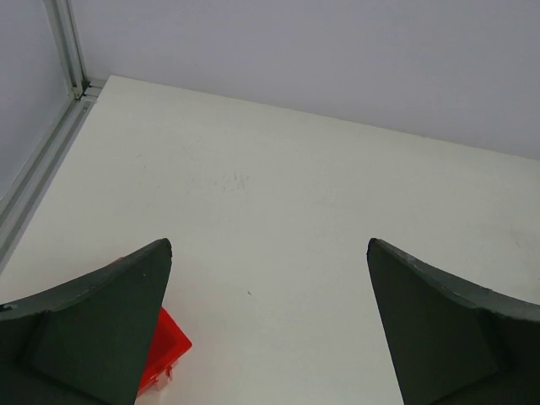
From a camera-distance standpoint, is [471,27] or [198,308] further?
[471,27]

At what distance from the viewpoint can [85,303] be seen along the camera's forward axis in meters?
0.082

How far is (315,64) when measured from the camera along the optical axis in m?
0.635

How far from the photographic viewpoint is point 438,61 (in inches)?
24.55

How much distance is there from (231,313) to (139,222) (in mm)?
186

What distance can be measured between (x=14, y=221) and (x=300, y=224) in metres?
0.408

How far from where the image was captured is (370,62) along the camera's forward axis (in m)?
0.629

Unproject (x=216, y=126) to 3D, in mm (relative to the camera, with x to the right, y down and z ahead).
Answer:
(-100, -152, 631)

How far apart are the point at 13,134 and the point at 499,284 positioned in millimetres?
800

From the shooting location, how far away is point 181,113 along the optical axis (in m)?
0.634

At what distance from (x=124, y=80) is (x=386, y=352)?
666mm

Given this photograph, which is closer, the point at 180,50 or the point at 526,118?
the point at 180,50

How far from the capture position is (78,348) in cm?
7.9

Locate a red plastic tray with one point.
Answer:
(166, 348)

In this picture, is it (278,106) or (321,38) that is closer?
(321,38)

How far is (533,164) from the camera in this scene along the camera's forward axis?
2.668 ft

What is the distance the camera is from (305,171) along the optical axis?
0.607m

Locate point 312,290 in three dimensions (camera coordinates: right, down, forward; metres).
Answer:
(0.061, 0.117, 0.462)
